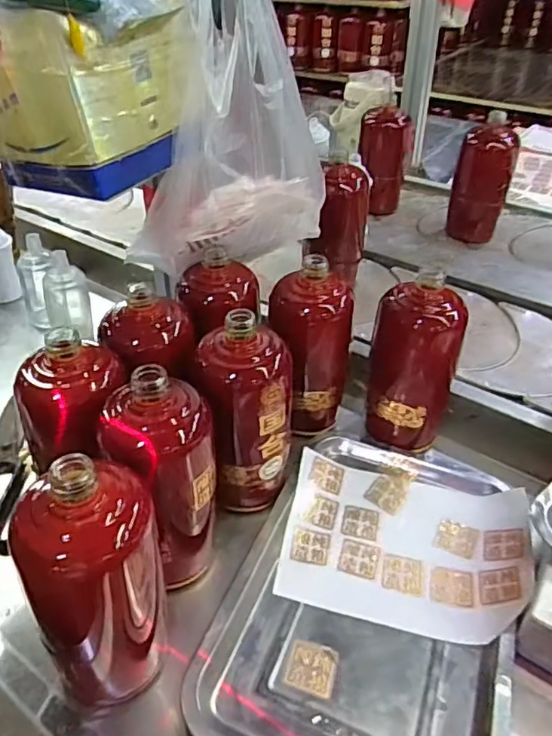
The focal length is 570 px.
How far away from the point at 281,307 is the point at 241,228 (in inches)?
3.32

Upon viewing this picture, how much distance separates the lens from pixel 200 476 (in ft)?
1.372

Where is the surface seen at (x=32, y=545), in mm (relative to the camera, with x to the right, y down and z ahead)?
(-136, 99, 325)

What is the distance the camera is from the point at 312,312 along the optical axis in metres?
0.545

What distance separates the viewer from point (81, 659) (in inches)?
14.95

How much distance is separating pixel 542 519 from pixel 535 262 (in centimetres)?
54.0

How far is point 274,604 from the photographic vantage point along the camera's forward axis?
466 mm

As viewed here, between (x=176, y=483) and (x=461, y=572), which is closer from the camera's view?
(x=176, y=483)

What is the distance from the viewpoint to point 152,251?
576 mm

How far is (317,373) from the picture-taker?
22.71 inches

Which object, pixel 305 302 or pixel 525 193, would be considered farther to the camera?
pixel 525 193

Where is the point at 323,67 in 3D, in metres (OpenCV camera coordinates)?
(0.155, -0.970, 1.778)

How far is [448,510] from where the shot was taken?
553 mm

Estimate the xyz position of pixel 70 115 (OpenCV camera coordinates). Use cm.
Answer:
(-15.1, -18.5, 40.3)

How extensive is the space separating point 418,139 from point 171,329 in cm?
86.0

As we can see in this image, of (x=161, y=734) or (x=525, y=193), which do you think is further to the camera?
(x=525, y=193)

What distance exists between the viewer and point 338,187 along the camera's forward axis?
0.706m

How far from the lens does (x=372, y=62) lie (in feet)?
5.446

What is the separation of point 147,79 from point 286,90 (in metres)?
0.122

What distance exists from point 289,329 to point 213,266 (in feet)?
0.313

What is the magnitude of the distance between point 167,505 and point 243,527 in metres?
0.116

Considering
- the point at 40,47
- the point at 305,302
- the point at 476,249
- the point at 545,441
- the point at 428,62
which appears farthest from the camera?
the point at 428,62

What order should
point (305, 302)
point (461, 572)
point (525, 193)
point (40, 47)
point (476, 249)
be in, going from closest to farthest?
point (40, 47)
point (461, 572)
point (305, 302)
point (476, 249)
point (525, 193)
